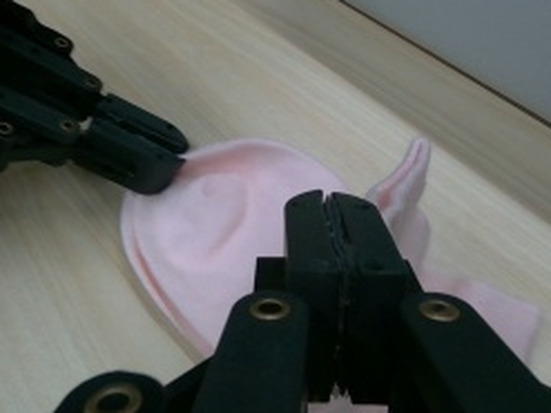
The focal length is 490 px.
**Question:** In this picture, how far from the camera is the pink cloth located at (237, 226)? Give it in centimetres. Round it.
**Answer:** 20 centimetres

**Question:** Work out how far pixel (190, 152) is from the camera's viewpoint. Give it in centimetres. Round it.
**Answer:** 23 centimetres

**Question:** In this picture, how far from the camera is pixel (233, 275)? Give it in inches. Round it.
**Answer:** 7 inches

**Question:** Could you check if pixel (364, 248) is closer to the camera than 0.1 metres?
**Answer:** Yep

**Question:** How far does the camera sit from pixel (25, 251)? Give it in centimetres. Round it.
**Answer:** 21 centimetres

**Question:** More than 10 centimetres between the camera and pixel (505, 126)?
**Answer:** Yep

